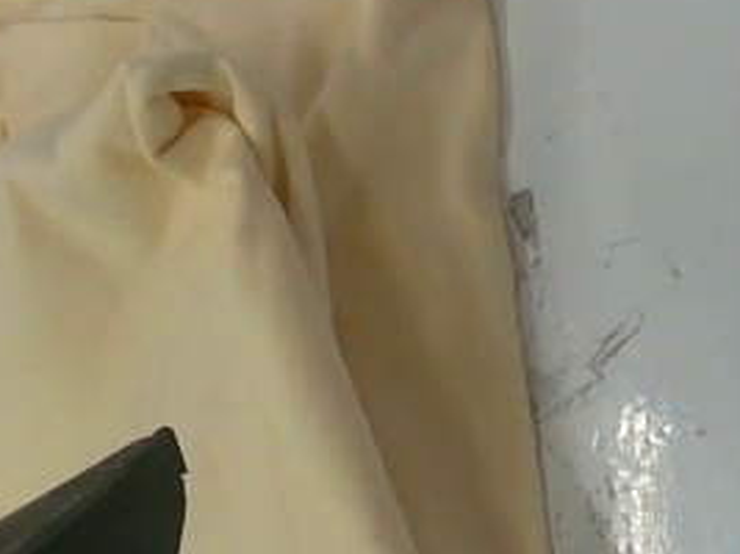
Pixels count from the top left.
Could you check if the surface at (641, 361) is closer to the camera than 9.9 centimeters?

no

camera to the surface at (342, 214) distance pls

The image puts the surface at (342, 214) at a depth of 26.0 centimeters.

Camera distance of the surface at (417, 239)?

The camera depth at the surface at (417, 239) is 26.0 centimeters.

